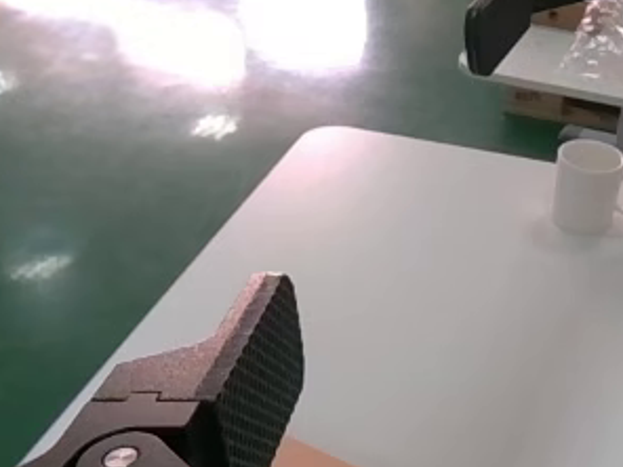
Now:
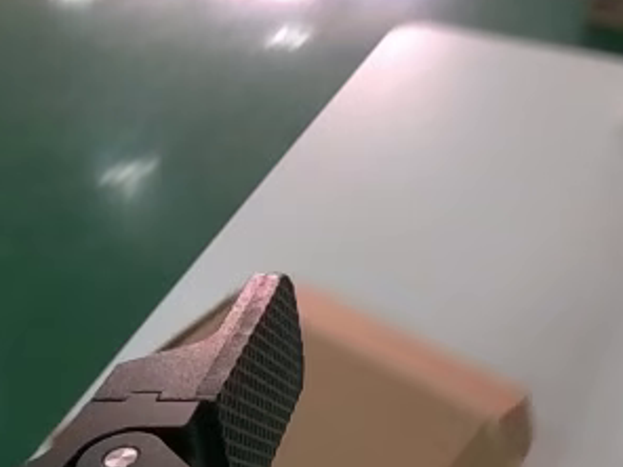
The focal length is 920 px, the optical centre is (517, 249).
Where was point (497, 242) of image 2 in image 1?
[416, 337]
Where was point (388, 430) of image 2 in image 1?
out of view
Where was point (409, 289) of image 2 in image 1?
[326, 386]
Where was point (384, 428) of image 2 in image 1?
out of view
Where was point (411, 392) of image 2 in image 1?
out of view
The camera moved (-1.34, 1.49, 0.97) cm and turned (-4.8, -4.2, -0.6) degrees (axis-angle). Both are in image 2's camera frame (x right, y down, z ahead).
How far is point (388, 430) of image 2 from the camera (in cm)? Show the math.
In image 1: out of view, so can't triangulate
Estimated depth ≈ 60.5 cm
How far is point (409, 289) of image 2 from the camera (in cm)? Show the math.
In image 1: (326, 386)
Lens distortion: small
Without the rotation = (326, 386) rotated by (4.8, 4.2, 0.6) degrees = (396, 305)
Parallax in y = 305 - 289 = 16 px
Pixels from centre = 305 - 249 = 56 px
Depth = (focal length * move down - pixels from centre * move ahead) / parallax = (920 * 1.49 - 56 * 0.97) / 16 = (1370.8 - 54.32) / 16 = 1316.48 / 16 = 82.3 cm
